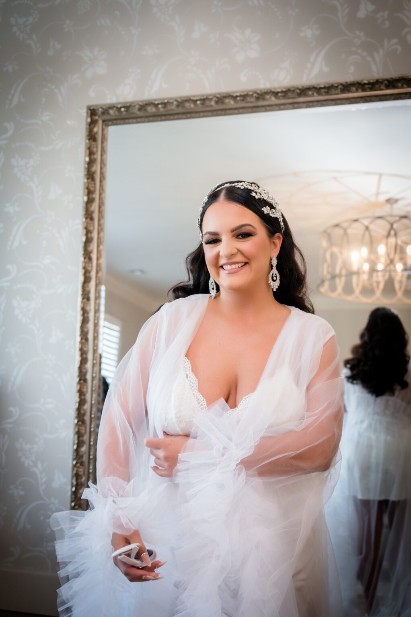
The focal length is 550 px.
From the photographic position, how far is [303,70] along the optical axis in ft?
7.22

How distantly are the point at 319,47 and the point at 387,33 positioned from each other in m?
0.26

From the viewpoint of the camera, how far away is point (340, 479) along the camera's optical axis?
77.6 inches

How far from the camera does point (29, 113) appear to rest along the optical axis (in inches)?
97.1

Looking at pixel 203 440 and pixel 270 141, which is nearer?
pixel 203 440

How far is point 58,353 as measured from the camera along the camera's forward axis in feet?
7.63

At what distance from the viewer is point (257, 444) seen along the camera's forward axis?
1348 millimetres

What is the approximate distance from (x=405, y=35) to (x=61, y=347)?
6.05 ft

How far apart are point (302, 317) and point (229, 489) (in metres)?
0.53

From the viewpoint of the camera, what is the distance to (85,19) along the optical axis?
8.02 ft

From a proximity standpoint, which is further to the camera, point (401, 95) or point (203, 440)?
point (401, 95)

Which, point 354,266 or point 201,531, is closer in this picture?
point 201,531

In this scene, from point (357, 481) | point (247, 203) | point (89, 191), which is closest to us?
point (247, 203)

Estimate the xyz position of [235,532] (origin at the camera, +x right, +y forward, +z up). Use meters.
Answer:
(0.07, 1.29, -0.52)

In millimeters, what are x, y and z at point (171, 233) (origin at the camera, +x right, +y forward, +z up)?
(-132, 2176, 294)

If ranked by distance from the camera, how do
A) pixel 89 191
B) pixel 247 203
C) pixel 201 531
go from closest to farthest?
pixel 201 531
pixel 247 203
pixel 89 191

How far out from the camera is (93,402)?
2.25m

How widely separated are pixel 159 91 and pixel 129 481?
1.61 m

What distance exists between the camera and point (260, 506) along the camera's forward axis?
134 centimetres

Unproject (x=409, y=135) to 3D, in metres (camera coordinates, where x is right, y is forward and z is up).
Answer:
(0.76, 2.05, 0.64)

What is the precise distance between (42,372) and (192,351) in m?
1.01

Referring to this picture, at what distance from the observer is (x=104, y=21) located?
2422 millimetres

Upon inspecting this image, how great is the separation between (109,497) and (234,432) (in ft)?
1.16
